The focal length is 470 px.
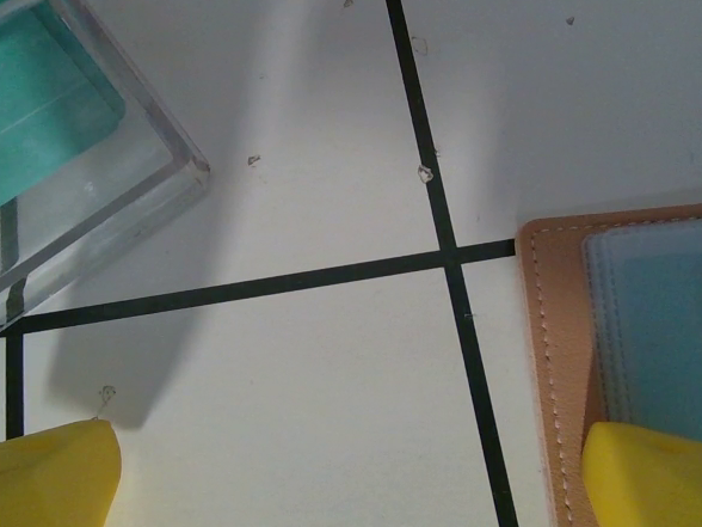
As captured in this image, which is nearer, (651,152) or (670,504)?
(670,504)

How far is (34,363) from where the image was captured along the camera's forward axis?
10.2cm

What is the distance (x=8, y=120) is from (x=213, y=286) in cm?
5.1

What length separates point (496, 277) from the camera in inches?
4.22

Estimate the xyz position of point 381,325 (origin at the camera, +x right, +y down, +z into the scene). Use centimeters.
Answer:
(0.7, 1.4, 10.4)

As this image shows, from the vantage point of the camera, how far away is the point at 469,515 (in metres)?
0.095

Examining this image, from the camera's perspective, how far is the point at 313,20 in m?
0.123

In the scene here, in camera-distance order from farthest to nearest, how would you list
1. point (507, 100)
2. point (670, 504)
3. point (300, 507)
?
point (507, 100) → point (300, 507) → point (670, 504)

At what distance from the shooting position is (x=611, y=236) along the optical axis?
106 millimetres

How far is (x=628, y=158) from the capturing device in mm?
114

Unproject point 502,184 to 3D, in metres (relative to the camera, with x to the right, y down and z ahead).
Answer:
(0.036, -0.019, 0.113)

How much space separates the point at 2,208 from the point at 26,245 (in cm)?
1.2

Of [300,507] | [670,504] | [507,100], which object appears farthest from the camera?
[507,100]

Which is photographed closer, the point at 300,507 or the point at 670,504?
the point at 670,504

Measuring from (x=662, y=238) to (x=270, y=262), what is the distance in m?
0.087

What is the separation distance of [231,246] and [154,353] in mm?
29

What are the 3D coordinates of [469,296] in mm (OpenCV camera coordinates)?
(27, 8, 106)

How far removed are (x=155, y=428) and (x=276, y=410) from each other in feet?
0.085

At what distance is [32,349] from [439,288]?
0.092 meters

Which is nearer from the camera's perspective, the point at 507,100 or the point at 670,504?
the point at 670,504

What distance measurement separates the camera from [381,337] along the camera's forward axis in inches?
4.09

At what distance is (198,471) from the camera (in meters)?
0.097

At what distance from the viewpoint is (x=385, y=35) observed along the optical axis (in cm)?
12.2
